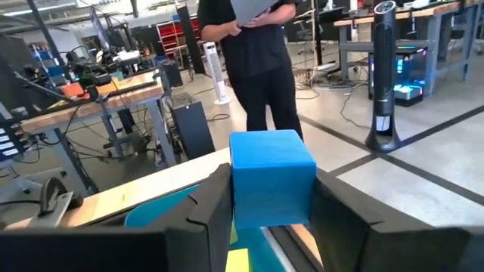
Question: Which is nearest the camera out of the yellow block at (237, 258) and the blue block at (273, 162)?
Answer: The blue block.

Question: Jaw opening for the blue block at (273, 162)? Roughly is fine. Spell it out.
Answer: Three centimetres.

